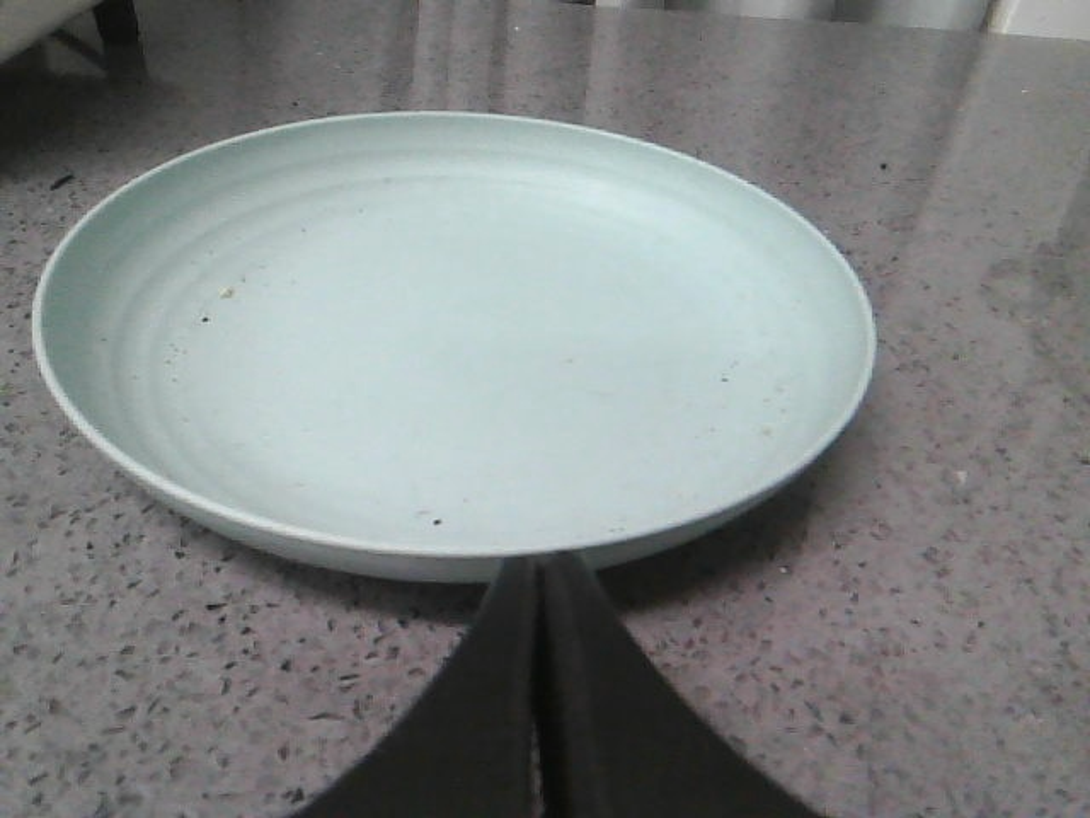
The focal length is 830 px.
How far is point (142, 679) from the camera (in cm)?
14.8
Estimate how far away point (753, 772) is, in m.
0.07
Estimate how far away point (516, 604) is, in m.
0.10
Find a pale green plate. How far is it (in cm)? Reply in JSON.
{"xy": [452, 322], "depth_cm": 23.7}
